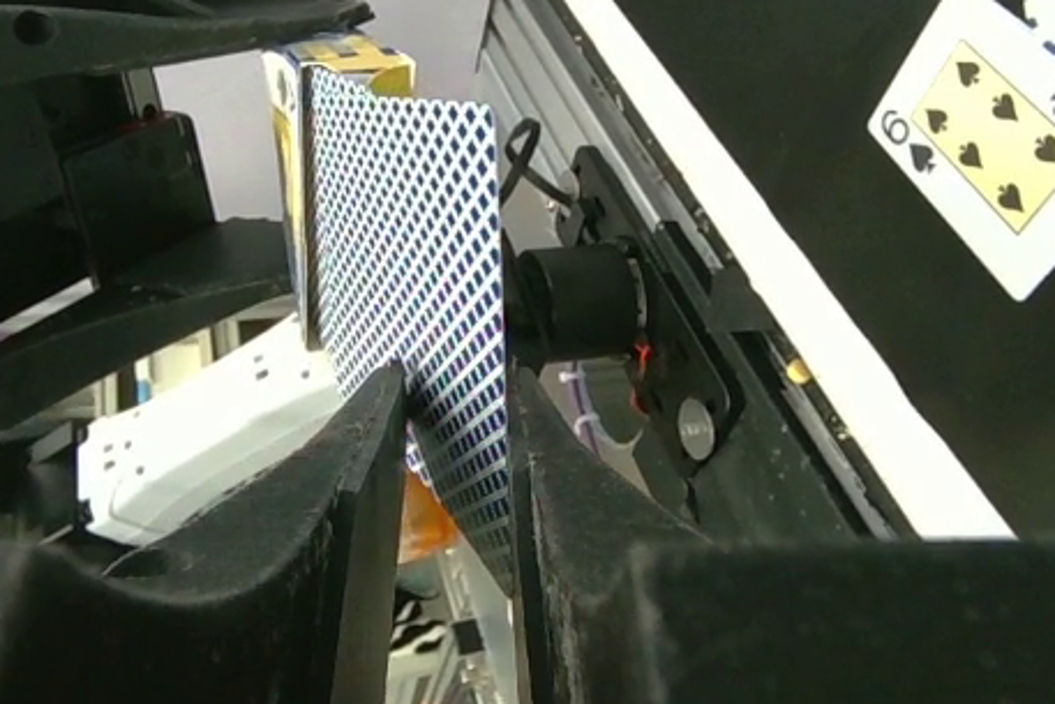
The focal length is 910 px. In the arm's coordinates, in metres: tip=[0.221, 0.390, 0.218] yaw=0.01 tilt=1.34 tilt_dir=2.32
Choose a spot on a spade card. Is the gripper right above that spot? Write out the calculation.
Spade card: pixel (1009, 144)
Spot straight below the gripper: (454, 383)
Error right in the picture ≈ -0.069 m, after correcting for the viewing angle (in raw pixels, the point is right of the landing spot)
Error up in the picture ≈ 0.047 m
Picture right, in the arm's axes = (cos(yaw), sin(yaw)) = (cos(0.01), sin(0.01)) = (1.000, 0.010)
Picture up, in the arm's axes = (-sin(yaw), cos(yaw)) = (-0.010, 1.000)
Move = error right × picture right + error up × picture up = -0.069 × (1.000, 0.010) + 0.047 × (-0.010, 1.000) = (-0.069, 0.046) m
Goal = tip + move = (0.221, 0.390) + (-0.069, 0.046) = (0.152, 0.436) m
Distance to move = √((-0.069)² + 0.046²) = 0.083 m
Lined up (within 0.02 m)? 0.083 ≥ 0.02, so no
